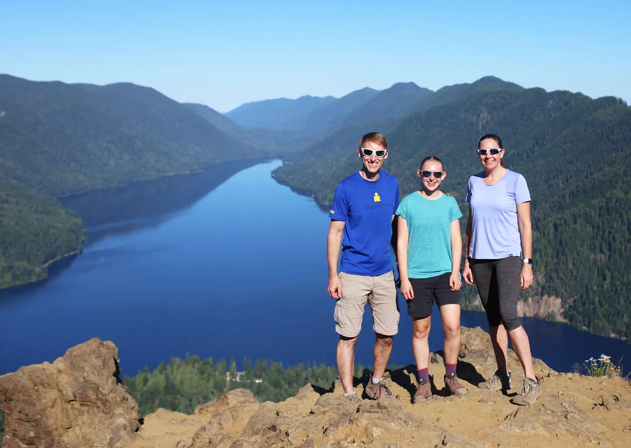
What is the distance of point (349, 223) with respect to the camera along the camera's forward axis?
28.4 ft

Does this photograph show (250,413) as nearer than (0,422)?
Yes

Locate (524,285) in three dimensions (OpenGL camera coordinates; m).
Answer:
(3.34, -0.98, -8.63)

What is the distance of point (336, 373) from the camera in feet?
241

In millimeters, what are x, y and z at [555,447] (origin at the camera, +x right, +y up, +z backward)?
(3271, -3046, -7371)

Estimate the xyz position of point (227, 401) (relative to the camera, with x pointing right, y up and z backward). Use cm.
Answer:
(-214, -431, -1319)

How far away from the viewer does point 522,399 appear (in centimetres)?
876

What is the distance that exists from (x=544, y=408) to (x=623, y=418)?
1.22m

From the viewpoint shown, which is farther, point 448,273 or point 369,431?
point 448,273

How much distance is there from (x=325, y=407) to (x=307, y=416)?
1.13ft

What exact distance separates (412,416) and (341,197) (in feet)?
11.2

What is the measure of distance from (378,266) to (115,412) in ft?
30.3

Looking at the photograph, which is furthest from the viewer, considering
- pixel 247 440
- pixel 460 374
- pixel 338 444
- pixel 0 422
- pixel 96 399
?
pixel 0 422

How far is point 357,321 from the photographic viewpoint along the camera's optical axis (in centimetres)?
890

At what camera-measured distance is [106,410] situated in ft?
47.2

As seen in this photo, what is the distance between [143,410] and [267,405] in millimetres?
66695

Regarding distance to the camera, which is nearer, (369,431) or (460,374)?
(369,431)

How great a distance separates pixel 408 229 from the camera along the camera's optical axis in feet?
29.0

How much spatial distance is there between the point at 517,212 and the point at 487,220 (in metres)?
0.50

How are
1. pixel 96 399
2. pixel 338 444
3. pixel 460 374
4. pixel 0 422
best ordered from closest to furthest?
pixel 338 444 < pixel 460 374 < pixel 96 399 < pixel 0 422

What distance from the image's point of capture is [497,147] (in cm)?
878

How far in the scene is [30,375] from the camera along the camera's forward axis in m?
14.0

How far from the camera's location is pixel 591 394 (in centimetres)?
964
